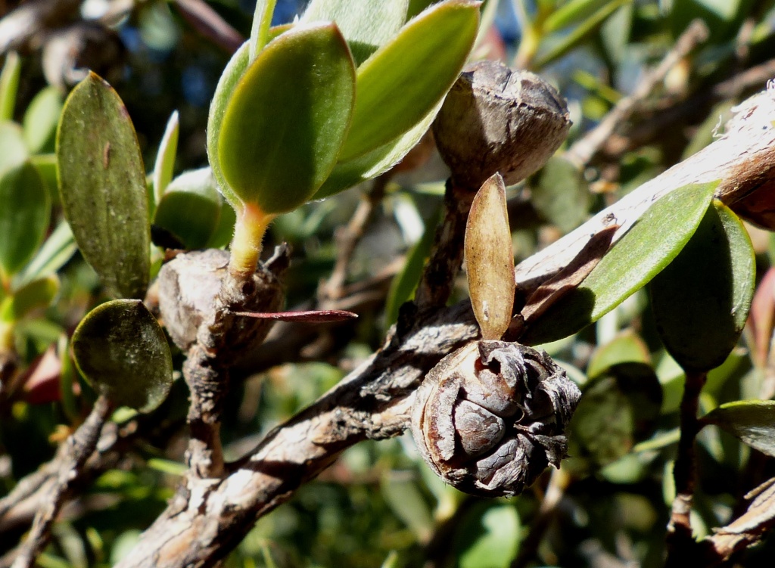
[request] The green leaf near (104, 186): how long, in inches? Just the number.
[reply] 0.6
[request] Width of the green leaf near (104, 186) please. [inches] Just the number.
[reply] 0.2
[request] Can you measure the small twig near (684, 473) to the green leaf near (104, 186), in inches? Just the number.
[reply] 1.7
